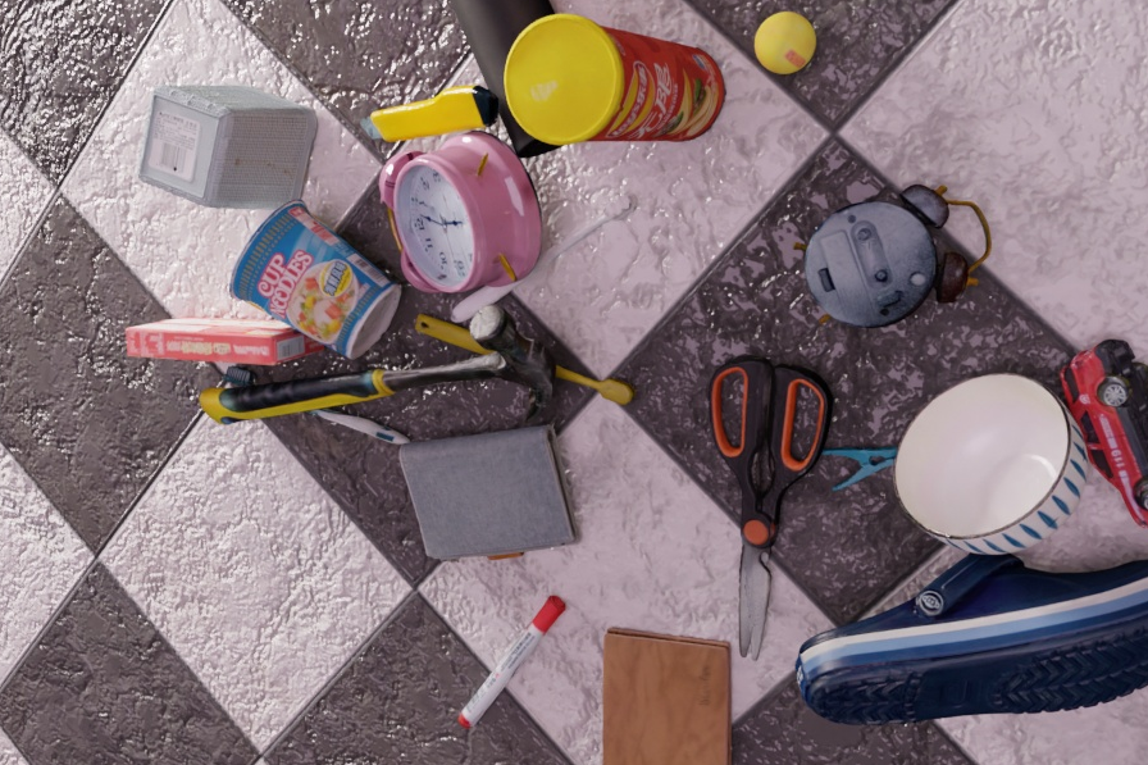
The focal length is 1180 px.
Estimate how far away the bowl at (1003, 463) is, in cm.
74.8
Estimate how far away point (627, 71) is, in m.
0.710
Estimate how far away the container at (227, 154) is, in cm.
94.2
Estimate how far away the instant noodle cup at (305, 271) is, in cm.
93.9
